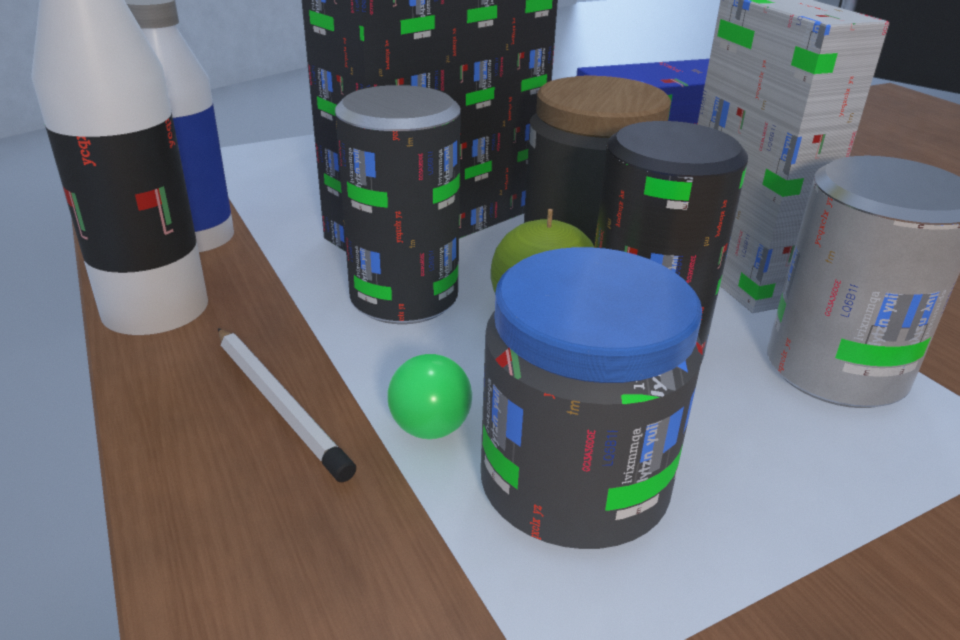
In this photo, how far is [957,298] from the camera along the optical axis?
19.28 inches

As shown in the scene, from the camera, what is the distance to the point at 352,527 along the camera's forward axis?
0.318 metres

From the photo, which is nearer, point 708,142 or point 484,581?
point 484,581

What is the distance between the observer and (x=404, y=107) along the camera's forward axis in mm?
397

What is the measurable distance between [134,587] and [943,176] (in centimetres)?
39.8

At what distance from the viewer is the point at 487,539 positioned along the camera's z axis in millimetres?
315

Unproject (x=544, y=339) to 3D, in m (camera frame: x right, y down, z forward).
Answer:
(0.022, 0.007, 0.263)

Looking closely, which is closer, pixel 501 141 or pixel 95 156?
pixel 95 156

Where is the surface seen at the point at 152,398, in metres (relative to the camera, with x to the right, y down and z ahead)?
(-0.164, 0.039, 0.385)

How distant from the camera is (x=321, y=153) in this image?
497 mm

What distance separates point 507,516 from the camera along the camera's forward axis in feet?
1.029

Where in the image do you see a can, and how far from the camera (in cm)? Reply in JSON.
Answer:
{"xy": [867, 280], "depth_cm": 35.3}

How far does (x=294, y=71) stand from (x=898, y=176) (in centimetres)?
380.4

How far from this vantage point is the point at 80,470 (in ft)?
4.795

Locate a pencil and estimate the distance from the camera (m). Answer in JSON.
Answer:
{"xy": [289, 409], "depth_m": 0.365}

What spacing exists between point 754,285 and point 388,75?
24.9cm

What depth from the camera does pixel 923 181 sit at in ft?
1.186

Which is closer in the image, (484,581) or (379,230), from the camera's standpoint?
(484,581)

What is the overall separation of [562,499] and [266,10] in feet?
12.393
